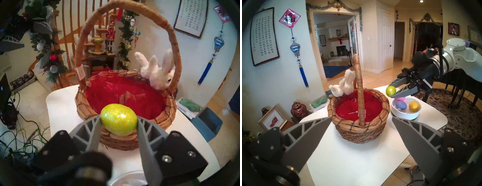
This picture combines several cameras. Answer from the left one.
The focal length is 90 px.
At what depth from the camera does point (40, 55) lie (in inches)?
28.78

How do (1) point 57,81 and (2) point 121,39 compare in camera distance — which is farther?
(1) point 57,81

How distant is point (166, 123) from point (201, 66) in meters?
1.29

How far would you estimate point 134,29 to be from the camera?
1.01 m

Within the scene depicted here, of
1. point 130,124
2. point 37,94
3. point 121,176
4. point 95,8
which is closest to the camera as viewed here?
point 130,124

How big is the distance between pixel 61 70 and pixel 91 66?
33.1cm

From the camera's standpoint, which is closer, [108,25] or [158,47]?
[108,25]

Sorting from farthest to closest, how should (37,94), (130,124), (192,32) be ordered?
1. (37,94)
2. (192,32)
3. (130,124)

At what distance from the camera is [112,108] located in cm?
10.6

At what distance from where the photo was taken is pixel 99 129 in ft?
0.33

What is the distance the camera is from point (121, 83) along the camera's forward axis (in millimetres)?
307

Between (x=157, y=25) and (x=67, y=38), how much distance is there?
1176 mm

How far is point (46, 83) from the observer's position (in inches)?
56.67

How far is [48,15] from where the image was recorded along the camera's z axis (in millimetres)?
507

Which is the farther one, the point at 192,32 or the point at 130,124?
the point at 192,32

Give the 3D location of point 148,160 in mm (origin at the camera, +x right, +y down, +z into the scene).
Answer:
(23, 51, 62)

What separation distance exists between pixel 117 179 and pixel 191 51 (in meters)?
1.41

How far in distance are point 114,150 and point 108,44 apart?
1.08 meters

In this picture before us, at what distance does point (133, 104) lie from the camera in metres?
0.23

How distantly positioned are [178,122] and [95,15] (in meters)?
0.38

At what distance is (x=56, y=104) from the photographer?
314 millimetres

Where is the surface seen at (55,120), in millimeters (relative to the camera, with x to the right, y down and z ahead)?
(-197, 91, 264)

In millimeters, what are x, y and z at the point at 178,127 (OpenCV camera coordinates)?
(207, 123, 287)
